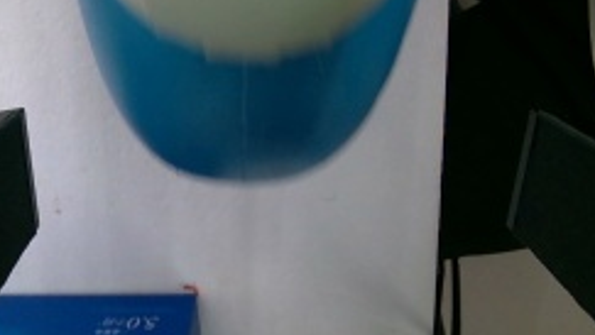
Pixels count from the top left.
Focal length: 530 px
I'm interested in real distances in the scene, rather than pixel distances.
The segment joining point (525, 319) and point (429, 265) has a length of 39.4 inches.
Seen from the camera, point (510, 143) lies further off than point (427, 184) by about 4.2 inches.
Looking through the camera, point (500, 187) is about 16.9 inches away.
In this image, the depth of point (412, 255) is roughly 13.0 inches.
Between point (429, 265) and point (525, 319), the lens is nearest to point (429, 265).
Along the camera's viewing axis, point (588, 33) is 15.2 inches out.
Straight-line distance, point (500, 187) to point (427, 184): 5.6 inches.
